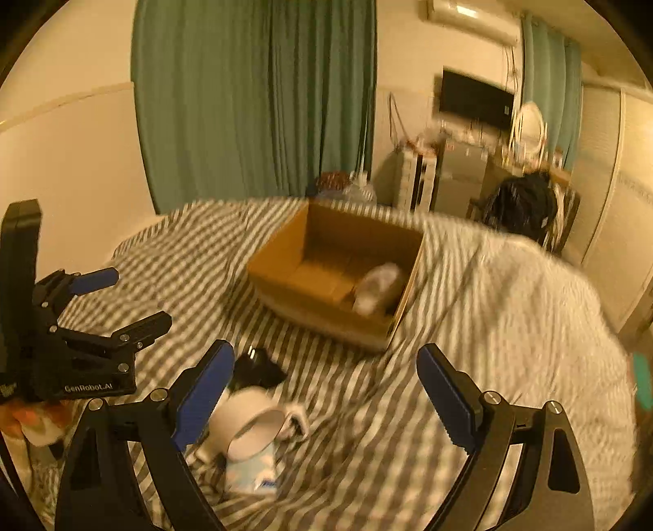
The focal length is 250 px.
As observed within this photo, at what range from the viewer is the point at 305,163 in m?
2.24

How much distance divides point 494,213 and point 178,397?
1532 millimetres

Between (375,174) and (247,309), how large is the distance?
6.821 feet

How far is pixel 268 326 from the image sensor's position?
393 millimetres

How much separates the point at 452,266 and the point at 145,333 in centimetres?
49.0

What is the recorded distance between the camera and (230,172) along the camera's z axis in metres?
1.44

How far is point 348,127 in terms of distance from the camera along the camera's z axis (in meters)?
2.01

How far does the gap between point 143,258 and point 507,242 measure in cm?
84.1

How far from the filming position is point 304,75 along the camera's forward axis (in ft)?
5.63

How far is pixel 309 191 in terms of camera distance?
2425mm

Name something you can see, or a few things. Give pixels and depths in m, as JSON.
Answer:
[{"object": "white mug", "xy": [253, 429], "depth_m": 0.239}]

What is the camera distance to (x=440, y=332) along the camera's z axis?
0.31m

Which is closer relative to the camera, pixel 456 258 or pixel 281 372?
pixel 281 372

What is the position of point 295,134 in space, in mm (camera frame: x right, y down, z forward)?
(-285, -1285, 2055)

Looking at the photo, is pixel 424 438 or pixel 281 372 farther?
pixel 281 372

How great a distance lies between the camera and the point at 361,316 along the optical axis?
0.29 m

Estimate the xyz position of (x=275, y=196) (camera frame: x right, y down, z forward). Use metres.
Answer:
(-0.496, -0.757, 2.361)

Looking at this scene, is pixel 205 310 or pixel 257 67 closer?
pixel 205 310
